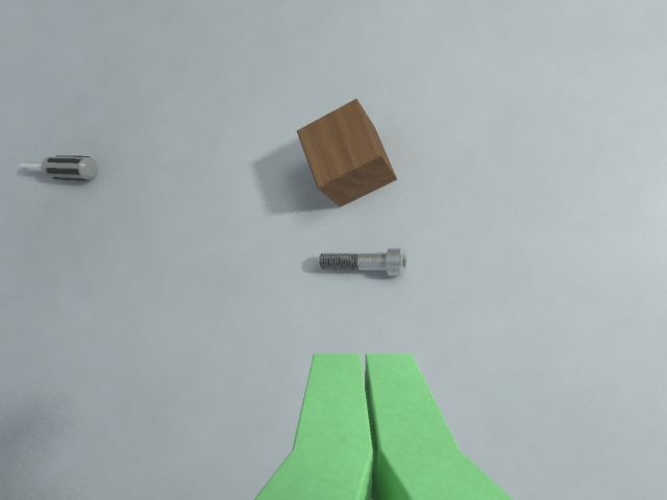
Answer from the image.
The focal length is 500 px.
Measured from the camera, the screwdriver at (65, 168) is 444 mm away.
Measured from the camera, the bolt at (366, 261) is 330 mm away.
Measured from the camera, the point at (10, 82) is 531 mm away.
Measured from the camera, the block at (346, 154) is 317 mm away.
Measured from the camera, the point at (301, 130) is 333 mm away.
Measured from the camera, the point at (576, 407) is 282 mm away.
